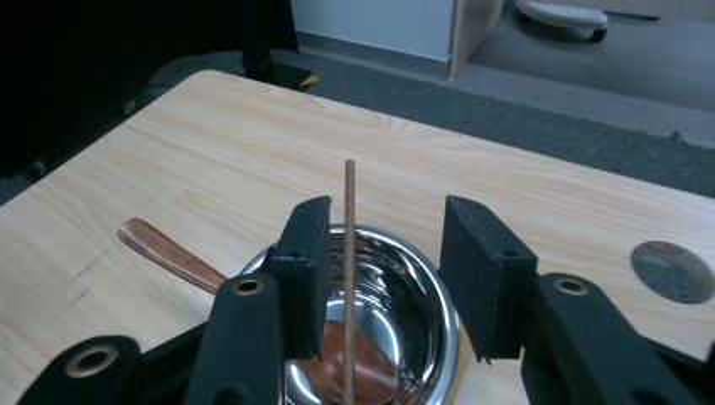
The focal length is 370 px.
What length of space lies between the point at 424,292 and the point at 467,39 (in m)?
1.470

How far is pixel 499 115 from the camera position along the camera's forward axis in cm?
128.7

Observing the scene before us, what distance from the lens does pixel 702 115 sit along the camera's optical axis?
119.1 centimetres

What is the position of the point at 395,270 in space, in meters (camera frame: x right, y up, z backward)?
(0.025, -0.043, -0.231)

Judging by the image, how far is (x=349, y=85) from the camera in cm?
150.3

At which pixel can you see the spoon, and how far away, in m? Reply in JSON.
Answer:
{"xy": [162, 252], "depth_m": 0.210}

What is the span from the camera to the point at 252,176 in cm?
35.6

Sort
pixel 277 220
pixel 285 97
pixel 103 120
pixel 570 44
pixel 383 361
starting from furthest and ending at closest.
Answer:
pixel 570 44 > pixel 103 120 > pixel 285 97 > pixel 277 220 > pixel 383 361

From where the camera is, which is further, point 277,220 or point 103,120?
point 103,120

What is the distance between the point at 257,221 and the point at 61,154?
4.701 feet

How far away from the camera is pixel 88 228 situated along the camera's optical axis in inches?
13.00

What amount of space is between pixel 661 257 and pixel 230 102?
445 mm

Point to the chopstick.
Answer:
(349, 253)

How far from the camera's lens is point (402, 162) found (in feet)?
1.144

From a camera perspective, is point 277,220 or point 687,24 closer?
point 277,220

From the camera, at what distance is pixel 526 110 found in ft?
4.233

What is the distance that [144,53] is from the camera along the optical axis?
4.552 feet

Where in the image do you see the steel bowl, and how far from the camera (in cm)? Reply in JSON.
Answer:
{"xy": [422, 311], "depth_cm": 21.5}

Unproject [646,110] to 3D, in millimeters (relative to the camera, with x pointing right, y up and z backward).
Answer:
(987, 311, -1234)

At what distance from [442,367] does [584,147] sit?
3.950 ft
